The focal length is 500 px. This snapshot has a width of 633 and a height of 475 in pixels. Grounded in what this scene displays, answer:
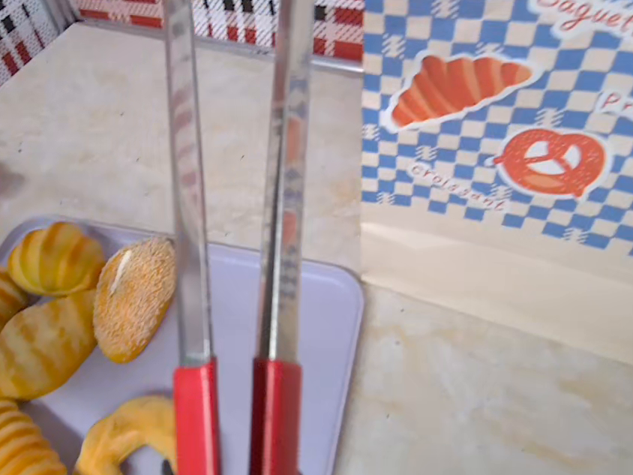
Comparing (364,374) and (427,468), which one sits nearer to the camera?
(427,468)

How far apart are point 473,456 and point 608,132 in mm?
214

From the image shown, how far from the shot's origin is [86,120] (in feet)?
2.05

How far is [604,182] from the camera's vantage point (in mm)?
304

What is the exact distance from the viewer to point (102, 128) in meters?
0.61

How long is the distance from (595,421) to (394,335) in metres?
0.14

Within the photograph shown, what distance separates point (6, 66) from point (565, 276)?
32.82 inches

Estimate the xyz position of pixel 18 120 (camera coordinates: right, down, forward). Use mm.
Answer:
(-414, -152, 637)

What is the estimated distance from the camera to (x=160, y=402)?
0.37m

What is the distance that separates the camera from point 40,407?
39.5 cm

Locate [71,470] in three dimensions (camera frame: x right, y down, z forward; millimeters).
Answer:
(-189, 168, 364)

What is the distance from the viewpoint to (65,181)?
55.8 cm

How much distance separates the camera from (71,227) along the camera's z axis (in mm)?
447

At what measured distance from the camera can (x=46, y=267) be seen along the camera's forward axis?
420 millimetres

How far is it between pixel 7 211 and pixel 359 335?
419mm

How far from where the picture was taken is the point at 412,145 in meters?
0.33

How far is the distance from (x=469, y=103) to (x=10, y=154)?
567mm

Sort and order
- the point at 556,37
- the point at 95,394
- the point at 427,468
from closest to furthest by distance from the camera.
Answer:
the point at 556,37, the point at 427,468, the point at 95,394

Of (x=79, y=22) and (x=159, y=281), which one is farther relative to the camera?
(x=79, y=22)

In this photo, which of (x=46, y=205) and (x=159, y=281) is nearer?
(x=159, y=281)

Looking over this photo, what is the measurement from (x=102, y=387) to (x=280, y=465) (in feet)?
1.29

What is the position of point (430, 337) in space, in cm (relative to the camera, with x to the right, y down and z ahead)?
(8.7, 7.4, 42.4)

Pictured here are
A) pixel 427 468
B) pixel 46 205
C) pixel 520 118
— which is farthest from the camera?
pixel 46 205
